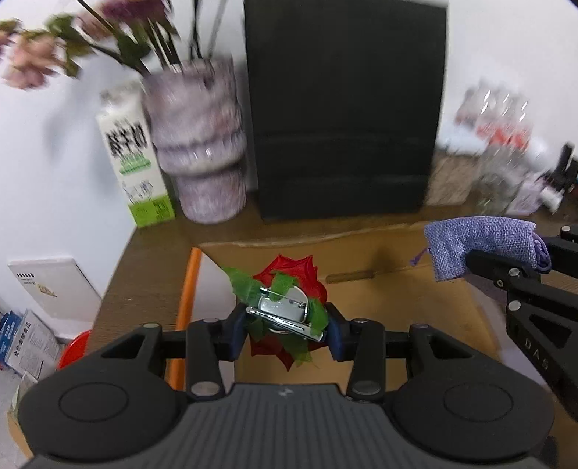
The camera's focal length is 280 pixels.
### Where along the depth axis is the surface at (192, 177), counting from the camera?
36.6 cm

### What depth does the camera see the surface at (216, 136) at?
32.6 cm

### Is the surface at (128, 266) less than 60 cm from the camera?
Yes

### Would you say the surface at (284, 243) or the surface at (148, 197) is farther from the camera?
The surface at (148, 197)

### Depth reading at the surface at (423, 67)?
26.9 cm

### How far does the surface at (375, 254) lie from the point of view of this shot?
30.0 cm

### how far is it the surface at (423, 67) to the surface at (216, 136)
28.1 cm

